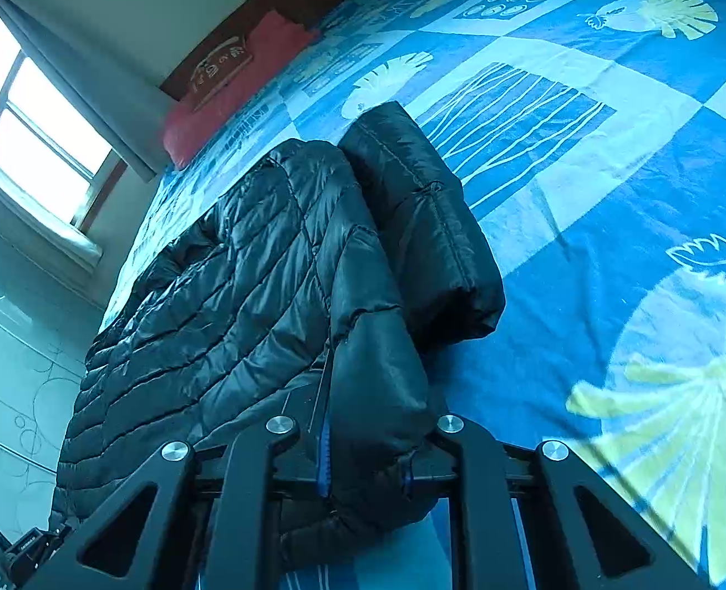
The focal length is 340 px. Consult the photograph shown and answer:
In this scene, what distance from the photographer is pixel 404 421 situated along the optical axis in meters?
0.080

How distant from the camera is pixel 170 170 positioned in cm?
138.6

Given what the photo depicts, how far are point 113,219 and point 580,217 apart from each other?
231.8 centimetres

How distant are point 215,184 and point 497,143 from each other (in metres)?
0.559

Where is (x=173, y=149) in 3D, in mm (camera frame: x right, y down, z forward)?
(-829, -622, 1232)

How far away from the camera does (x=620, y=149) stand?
0.426 ft

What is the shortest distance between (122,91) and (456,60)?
1.739 meters

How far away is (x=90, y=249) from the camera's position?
1.669 metres

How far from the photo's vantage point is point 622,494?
7.7 centimetres

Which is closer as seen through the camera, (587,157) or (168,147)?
(587,157)

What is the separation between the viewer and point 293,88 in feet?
2.177

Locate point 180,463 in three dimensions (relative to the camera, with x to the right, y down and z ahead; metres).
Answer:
(-0.041, 0.039, 0.063)

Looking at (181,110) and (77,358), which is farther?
(77,358)

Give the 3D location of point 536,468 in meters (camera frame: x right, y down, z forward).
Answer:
(0.040, 0.041, 0.066)

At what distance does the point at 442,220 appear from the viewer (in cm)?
11.7

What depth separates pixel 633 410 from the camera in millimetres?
89

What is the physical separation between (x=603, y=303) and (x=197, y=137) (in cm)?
142.6

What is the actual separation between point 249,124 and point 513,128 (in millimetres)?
715

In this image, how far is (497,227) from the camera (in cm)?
16.4

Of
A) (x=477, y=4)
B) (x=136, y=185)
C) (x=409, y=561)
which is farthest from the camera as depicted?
(x=136, y=185)

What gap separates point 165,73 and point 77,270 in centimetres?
151.2

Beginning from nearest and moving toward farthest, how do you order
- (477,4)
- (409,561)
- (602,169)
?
(409,561) → (602,169) → (477,4)

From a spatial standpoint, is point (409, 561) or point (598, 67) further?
point (598, 67)
